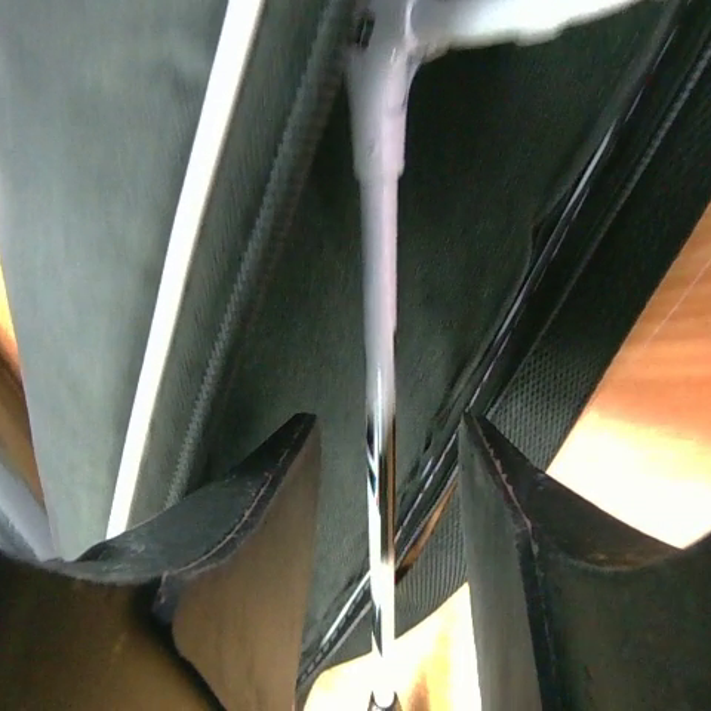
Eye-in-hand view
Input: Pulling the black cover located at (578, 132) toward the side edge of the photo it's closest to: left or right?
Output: Right
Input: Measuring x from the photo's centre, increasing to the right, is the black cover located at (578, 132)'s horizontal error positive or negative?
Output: Positive
